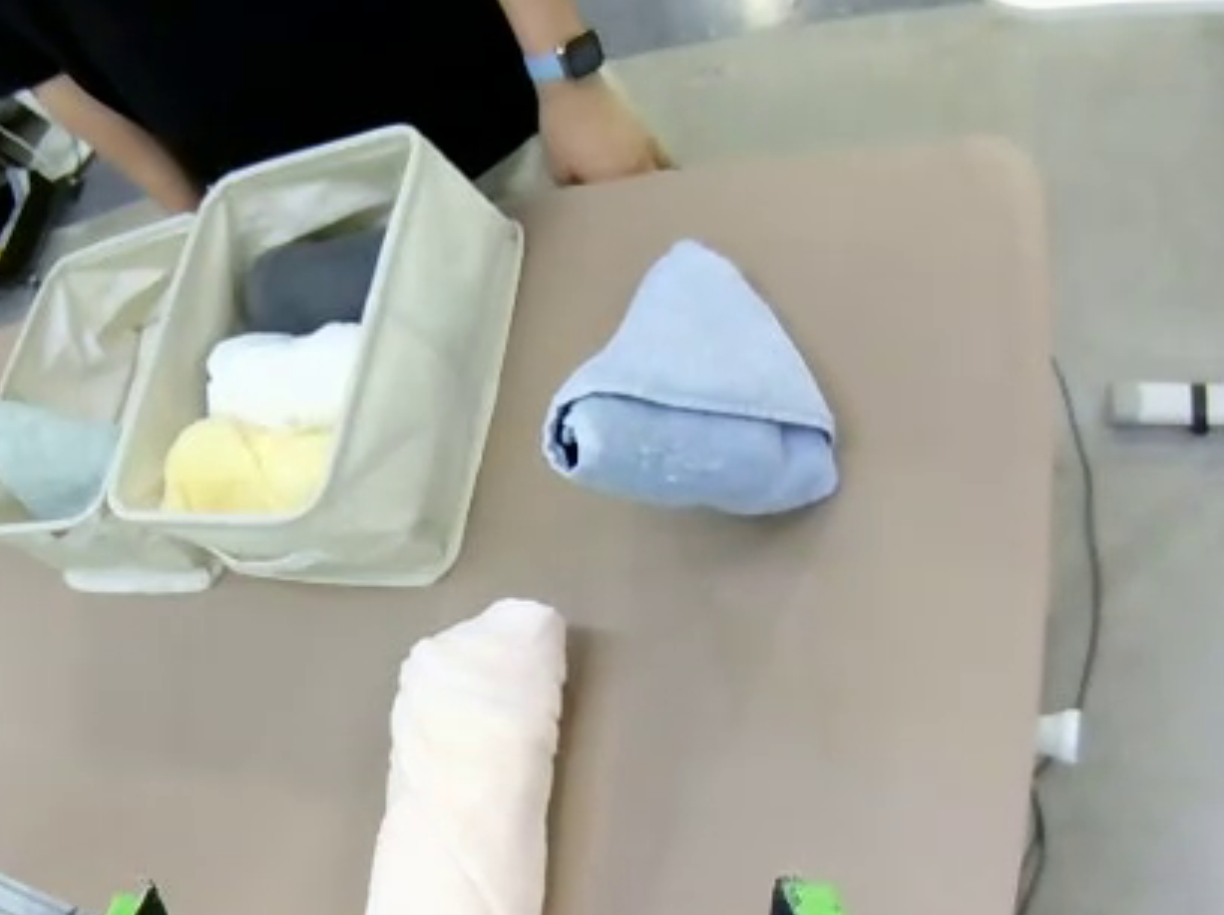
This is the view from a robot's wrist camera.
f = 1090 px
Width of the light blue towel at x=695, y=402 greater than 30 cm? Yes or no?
no

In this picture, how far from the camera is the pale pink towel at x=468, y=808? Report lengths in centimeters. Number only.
58.0

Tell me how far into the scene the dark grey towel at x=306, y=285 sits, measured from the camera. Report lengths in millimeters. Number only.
775

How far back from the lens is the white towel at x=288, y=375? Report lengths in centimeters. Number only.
73.7

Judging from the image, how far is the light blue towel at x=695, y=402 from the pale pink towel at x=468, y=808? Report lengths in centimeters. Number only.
24.5

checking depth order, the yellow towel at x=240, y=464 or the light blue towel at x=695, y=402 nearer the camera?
light blue towel

